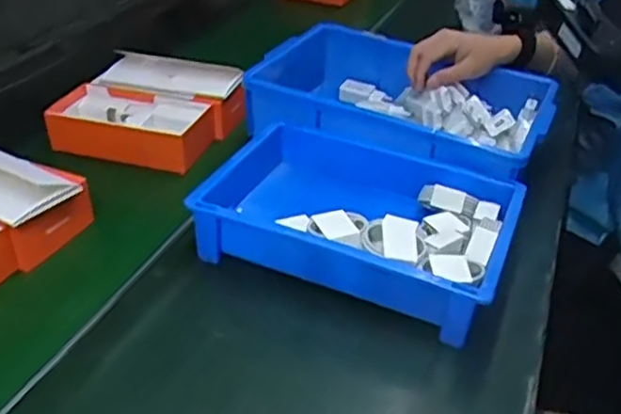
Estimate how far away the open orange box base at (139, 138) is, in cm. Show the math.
Edges: (44, 112), (213, 142)
Physical size: about 22.1 cm
Apparent size = sqrt((213 - 44)^2 + (142 - 112)^2) = 172 px
Focal length: about 680 px
Distance = focal length * physical size / apparent size = 680 * 22.1 / 172 = 87.4 cm
